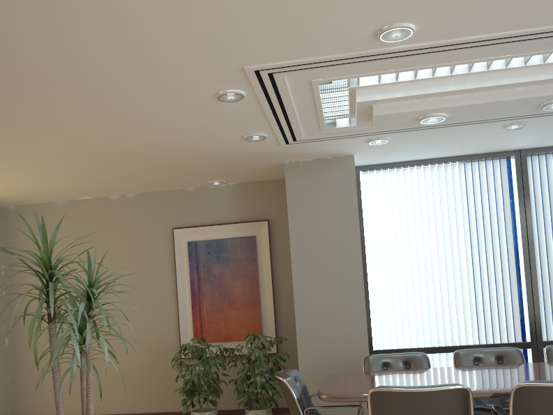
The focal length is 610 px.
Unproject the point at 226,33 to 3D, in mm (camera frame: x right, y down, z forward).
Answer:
(-299, -1015, 3758)

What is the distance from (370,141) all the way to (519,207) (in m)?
2.21

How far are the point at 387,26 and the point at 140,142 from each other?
9.37ft

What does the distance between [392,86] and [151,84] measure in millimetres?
1822

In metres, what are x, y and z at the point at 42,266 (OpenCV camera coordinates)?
(-1.29, 0.32, 3.33)

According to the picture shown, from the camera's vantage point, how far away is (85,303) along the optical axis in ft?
10.4

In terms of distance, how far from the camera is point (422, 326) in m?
7.44

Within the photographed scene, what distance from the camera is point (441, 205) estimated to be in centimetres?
763

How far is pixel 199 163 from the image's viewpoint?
22.7ft

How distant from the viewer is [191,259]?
8.06 m

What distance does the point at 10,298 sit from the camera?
8337 mm

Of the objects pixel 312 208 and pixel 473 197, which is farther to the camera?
pixel 473 197

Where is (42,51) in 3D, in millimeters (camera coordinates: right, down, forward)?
(-1412, -931, 3771)

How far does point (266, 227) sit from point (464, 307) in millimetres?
2622

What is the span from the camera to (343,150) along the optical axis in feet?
22.5

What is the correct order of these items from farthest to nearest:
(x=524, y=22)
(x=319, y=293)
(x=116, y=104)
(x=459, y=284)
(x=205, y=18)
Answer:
1. (x=459, y=284)
2. (x=319, y=293)
3. (x=116, y=104)
4. (x=524, y=22)
5. (x=205, y=18)

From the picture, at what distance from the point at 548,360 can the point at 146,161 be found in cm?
449

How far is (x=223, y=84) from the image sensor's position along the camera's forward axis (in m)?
4.58

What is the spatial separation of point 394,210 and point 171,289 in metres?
3.05

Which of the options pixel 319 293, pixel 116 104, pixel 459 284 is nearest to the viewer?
pixel 116 104

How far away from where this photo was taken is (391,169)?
7.78 meters

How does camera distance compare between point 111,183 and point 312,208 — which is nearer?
point 312,208

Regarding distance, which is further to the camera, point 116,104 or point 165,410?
point 165,410
